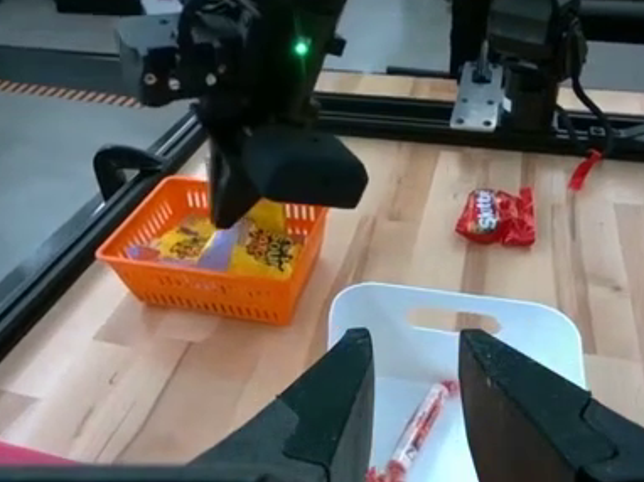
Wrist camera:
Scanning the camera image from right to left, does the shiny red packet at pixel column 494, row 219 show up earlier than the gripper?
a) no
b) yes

b) yes

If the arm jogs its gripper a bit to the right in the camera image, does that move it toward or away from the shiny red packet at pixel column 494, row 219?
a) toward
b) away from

a) toward

